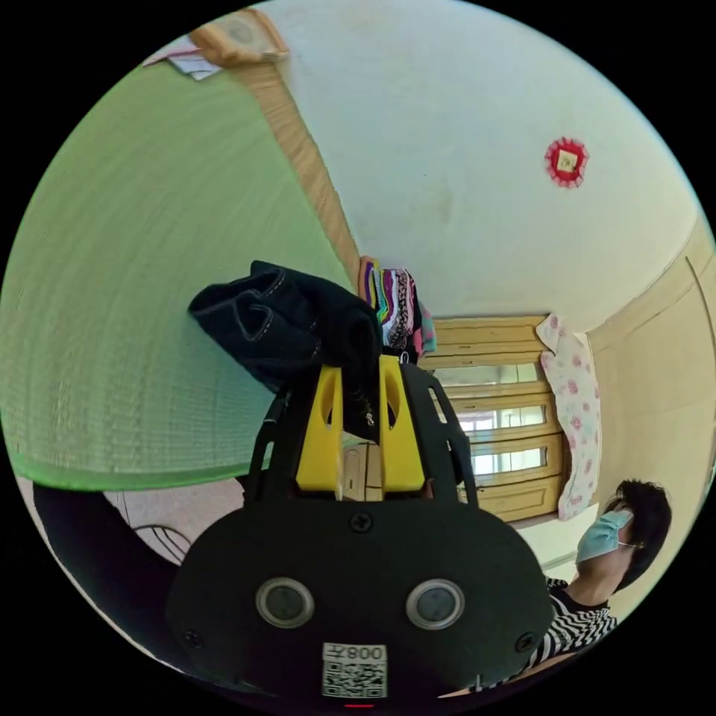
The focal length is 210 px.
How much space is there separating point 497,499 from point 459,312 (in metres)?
1.930

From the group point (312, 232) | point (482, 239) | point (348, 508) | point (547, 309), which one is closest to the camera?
point (348, 508)

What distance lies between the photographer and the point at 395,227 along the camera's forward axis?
1096 millimetres

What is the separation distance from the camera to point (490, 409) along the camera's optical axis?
5.878 ft

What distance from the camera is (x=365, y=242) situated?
1231 millimetres

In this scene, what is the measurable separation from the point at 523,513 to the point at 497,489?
49.2 cm

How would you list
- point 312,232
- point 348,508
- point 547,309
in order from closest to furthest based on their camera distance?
point 348,508, point 312,232, point 547,309

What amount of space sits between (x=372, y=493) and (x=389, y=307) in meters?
1.756

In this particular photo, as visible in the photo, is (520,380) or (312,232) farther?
(520,380)

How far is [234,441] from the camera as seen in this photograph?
0.303m

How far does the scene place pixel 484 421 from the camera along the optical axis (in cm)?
178.3

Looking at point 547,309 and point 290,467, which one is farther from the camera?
point 547,309

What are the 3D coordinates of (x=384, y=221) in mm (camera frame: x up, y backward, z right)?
(836, -1069, 127)

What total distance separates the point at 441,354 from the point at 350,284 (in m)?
1.283

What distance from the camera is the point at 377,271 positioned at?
1261 millimetres

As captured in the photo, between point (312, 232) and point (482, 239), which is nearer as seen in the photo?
point (312, 232)

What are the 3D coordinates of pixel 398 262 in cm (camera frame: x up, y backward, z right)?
(72.7, -139.6, 25.7)

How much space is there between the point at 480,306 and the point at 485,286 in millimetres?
348

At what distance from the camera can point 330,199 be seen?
2.663 ft

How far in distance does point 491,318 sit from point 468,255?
0.970m

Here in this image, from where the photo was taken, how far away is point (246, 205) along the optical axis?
347mm

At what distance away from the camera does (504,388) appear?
1.789 meters

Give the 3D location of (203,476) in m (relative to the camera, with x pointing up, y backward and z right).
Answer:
(-0.171, -0.238, -0.241)
